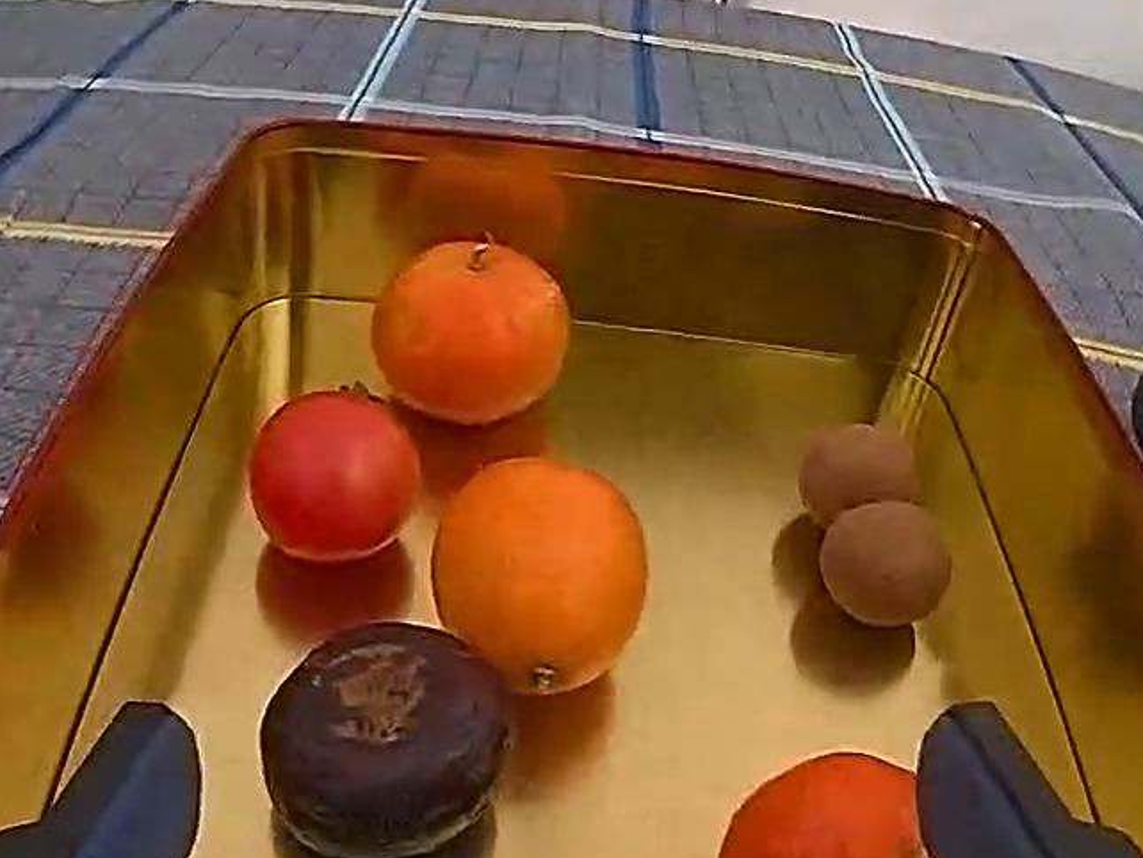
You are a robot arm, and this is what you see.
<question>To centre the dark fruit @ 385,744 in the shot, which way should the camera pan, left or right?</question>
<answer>left</answer>
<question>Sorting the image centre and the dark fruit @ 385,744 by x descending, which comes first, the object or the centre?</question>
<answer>the centre</answer>
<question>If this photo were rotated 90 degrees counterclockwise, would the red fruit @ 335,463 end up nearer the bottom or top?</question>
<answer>bottom</answer>
